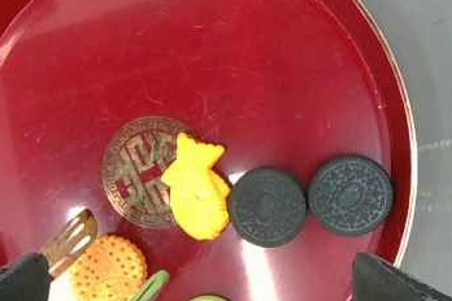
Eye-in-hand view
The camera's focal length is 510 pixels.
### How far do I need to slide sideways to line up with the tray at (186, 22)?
Left 1.1 cm

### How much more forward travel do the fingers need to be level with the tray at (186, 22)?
About 19.6 cm

